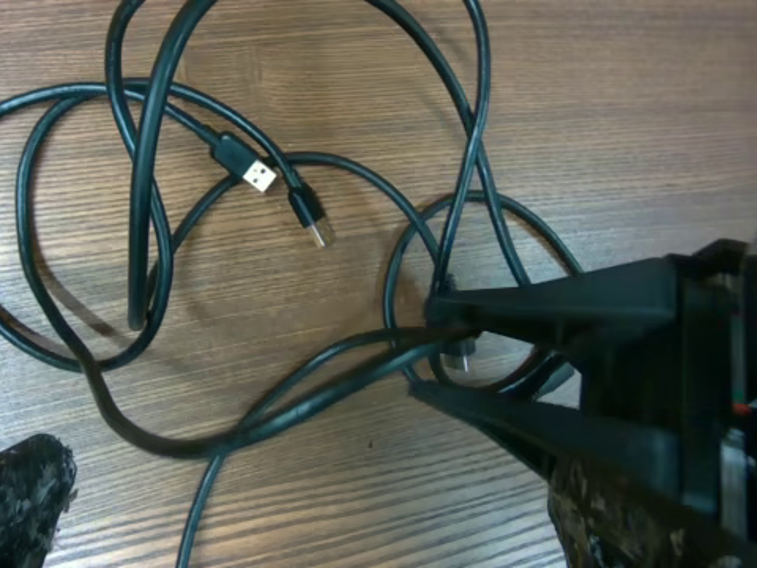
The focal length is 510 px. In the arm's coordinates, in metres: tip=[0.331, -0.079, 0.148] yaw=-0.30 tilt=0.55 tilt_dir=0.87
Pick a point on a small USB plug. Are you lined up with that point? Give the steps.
Small USB plug: pixel (235, 155)
Going straight down, the gripper lands at: (237, 367)
Error right in the picture ~ -0.003 m
Error up in the picture ~ 0.101 m
Picture right, in the arm's axes = (cos(yaw), sin(yaw)) = (cos(-0.30), sin(-0.30)) = (0.955, -0.296)
Picture up, in the arm's axes = (-sin(yaw), cos(yaw)) = (0.296, 0.955)
Move = error right * picture right + error up * picture up = -0.003 * (0.955, -0.296) + 0.101 * (0.296, 0.955) = (0.027, 0.097) m
Target = tip + move = (0.331, -0.079) + (0.027, 0.097) = (0.358, 0.018) m
Distance to move = sqrt(0.027**2 + 0.097**2) = 0.101 m
Lined up (within 0.02 m)? 0.101 >= 0.02, so no
